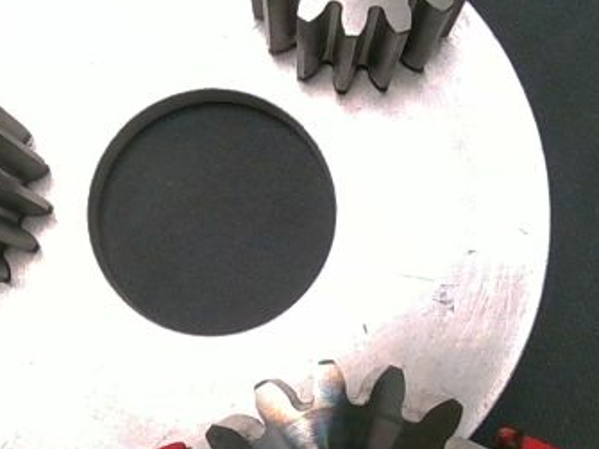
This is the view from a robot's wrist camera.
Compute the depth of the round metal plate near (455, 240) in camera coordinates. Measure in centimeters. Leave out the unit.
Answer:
14.4
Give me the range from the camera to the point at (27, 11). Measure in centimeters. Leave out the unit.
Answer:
15.0
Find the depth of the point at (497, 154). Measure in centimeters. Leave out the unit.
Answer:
14.7
